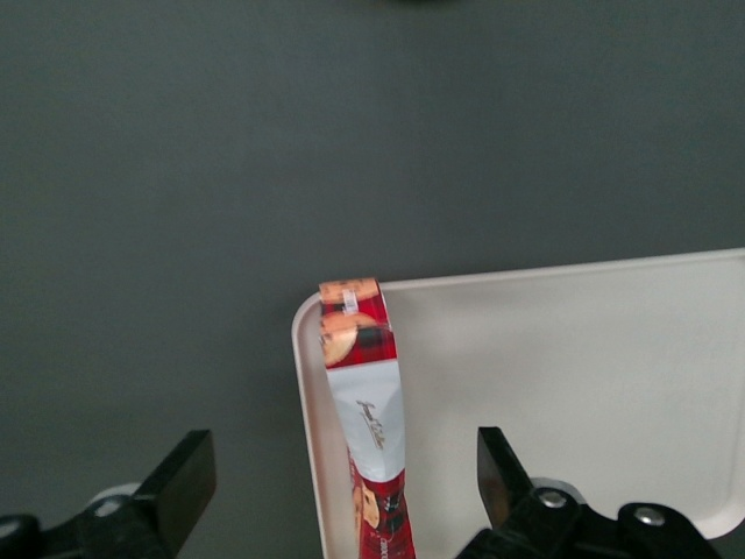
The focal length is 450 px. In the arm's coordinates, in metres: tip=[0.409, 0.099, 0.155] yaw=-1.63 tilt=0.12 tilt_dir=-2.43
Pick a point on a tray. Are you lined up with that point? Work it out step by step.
Tray: at (607, 367)
Spot straight below the gripper: (340, 367)
Offset right in the picture ≈ 0.200 m
Offset up in the picture ≈ -0.054 m
Picture right, in the arm's axes = (cos(yaw), sin(yaw)) = (cos(-1.63), sin(-1.63)) = (-0.059, -0.998)
Picture up, in the arm's axes = (-sin(yaw), cos(yaw)) = (0.998, -0.059)
Move = offset right × picture right + offset up × picture up = 0.200 × (-0.059, -0.998) + (-0.054) × (0.998, -0.059) = (-0.066, -0.196) m
New position = tip + move = (0.409, 0.099) + (-0.066, -0.196) = (0.343, -0.097) m
Distance to move = √((-0.066)² + (-0.196)²) = 0.207 m
Lined up (within 0.02 m)? 0.207 ≥ 0.02, so no
